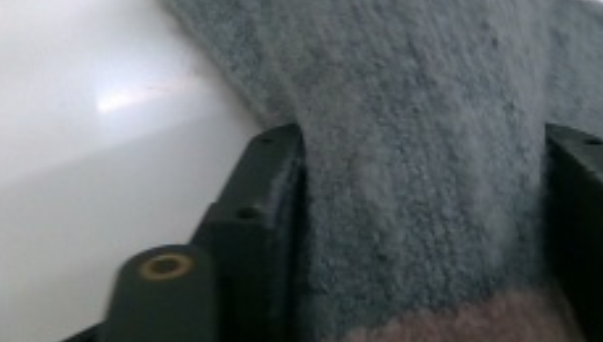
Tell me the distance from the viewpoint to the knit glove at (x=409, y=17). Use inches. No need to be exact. 3 inches
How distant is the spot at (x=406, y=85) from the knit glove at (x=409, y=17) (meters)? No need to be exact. 0.01 meters
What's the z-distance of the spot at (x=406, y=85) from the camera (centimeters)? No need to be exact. 9 centimeters
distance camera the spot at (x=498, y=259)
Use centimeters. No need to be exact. 8 centimeters
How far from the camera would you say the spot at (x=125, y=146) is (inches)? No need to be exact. 5 inches
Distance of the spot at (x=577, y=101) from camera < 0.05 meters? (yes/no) no
